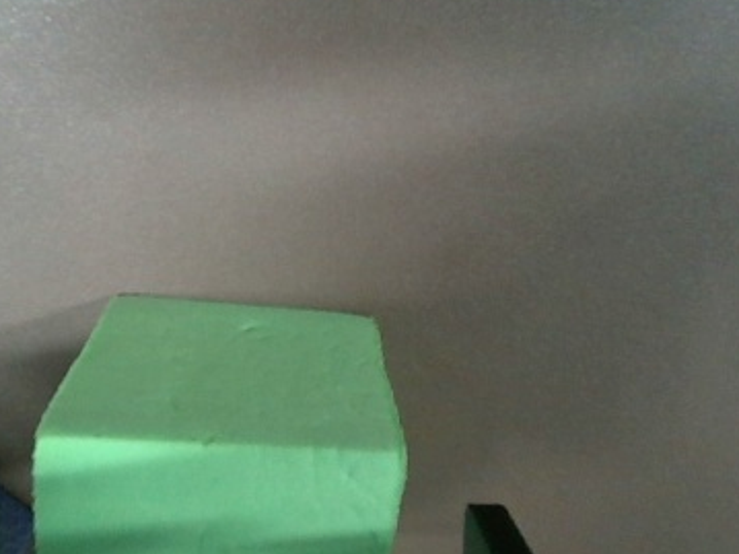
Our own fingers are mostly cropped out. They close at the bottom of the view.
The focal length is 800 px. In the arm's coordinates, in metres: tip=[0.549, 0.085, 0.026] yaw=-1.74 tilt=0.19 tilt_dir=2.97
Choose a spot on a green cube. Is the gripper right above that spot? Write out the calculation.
Green cube: at (221, 511)
Spot straight below the gripper: (230, 543)
Error right in the image ≈ 0.001 m
Error up in the image ≈ 0.026 m
Image right, in the arm's axes = (cos(yaw), sin(yaw)) = (cos(-1.74), sin(-1.74)) = (-0.168, -0.986)
Image up, in the arm's axes = (-sin(yaw), cos(yaw)) = (0.986, -0.168)
Move = error right × image right + error up × image up = 0.001 × (-0.168, -0.986) + 0.026 × (0.986, -0.168) = (0.025, -0.005) m
Target = tip + move = (0.549, 0.085) + (0.025, -0.005) = (0.574, 0.080) m
Distance to move = √(0.025² + (-0.005)²) = 0.025 m
Lined up (within 0.02 m)? 0.025 ≥ 0.02, so no
